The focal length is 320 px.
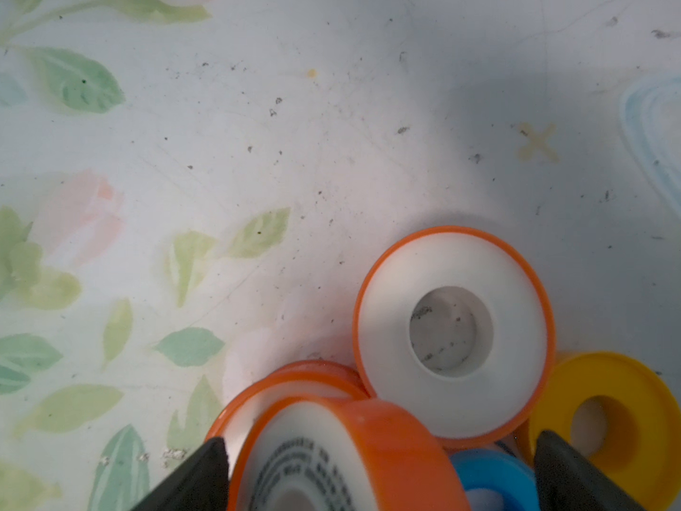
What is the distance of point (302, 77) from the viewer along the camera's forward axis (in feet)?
0.55

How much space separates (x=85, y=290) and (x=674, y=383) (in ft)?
0.86

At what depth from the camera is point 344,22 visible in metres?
0.17

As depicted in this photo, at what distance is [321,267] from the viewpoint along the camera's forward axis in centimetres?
14.7

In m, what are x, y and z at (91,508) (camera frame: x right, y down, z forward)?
(-0.099, 0.095, 0.137)

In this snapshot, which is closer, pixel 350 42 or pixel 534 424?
pixel 534 424

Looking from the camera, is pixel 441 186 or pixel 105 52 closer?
pixel 441 186

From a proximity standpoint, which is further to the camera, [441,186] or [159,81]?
[159,81]

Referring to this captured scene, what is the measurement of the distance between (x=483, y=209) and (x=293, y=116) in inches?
3.99

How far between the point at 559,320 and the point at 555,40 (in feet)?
0.44

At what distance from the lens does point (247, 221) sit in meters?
0.15

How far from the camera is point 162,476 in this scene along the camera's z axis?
0.448ft

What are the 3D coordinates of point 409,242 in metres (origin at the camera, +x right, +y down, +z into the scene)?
(0.028, -0.005, 0.124)

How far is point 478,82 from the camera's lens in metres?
0.16

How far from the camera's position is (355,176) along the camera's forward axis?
0.15 m

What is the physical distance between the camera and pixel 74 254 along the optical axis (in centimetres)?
15.9

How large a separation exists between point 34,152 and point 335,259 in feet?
0.50
